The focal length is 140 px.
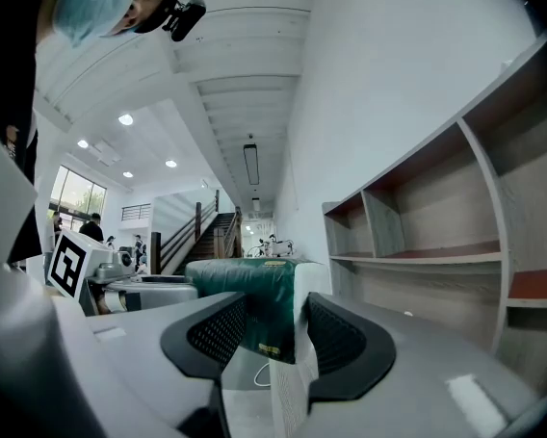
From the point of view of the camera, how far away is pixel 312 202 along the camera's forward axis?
3.954 feet

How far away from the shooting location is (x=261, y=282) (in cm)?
9.7

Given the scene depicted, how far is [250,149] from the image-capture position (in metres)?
1.97

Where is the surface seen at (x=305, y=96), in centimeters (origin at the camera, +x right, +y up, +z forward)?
(28.8, 113.5, 110.1)

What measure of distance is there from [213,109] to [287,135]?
109.2 centimetres

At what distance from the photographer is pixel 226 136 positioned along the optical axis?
2027 mm

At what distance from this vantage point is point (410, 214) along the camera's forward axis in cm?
33.2

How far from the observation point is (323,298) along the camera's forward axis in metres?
0.08

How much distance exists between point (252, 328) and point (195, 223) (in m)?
4.54

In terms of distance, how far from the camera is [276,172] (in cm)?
310.7

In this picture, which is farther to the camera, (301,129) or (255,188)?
(255,188)

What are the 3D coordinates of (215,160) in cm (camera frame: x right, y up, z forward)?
(-99.2, 100.1, 230.2)

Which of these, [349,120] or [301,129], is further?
[301,129]

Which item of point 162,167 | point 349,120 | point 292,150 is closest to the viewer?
point 349,120

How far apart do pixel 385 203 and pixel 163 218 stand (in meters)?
3.87

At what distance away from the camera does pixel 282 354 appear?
80mm

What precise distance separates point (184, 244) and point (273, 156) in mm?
3036

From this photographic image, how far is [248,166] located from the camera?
2.35 m

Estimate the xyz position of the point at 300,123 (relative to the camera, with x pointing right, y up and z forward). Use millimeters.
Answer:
(277, 990, 1342)

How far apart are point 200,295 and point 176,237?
12.949ft

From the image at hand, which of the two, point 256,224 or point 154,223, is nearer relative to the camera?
point 154,223

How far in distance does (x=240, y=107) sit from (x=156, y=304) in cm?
212.3

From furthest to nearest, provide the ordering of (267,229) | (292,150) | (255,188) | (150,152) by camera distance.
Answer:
1. (267,229)
2. (255,188)
3. (150,152)
4. (292,150)
